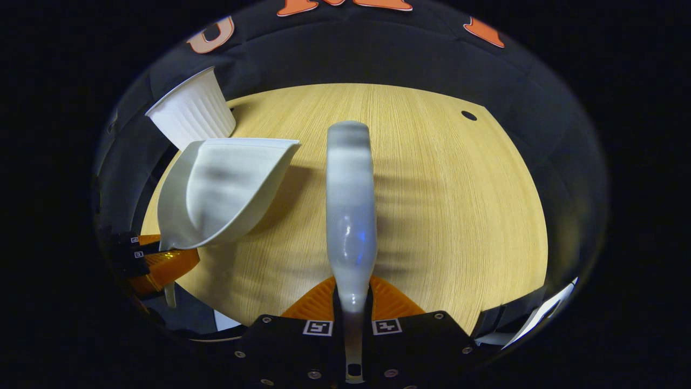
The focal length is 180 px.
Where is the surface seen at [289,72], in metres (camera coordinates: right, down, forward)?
(-0.181, -0.452, 0.380)

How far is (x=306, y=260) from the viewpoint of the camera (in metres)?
0.179

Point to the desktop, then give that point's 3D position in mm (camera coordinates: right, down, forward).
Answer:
(459, 216), at (151, 27, 196)

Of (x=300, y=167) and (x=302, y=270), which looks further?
(x=300, y=167)

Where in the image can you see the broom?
(350,205)

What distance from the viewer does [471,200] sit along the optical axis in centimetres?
20.6

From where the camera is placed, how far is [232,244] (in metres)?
0.188

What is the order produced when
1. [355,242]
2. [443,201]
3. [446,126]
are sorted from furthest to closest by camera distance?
[446,126] → [443,201] → [355,242]

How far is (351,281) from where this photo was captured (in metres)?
0.106

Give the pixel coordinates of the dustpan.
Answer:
(227, 189)

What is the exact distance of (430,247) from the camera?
0.592ft

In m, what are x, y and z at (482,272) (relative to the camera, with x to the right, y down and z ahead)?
(0.178, 0.109, 0.153)

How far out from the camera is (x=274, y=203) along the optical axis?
21.7 cm

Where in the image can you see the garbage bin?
(191, 116)

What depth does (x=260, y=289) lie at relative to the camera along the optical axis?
0.527ft

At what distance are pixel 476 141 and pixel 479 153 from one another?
4.1 cm

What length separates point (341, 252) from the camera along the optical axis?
10.8 cm

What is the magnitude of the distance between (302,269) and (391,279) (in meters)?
0.100

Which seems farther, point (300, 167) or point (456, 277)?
point (300, 167)

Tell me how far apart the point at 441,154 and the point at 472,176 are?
6.7 cm
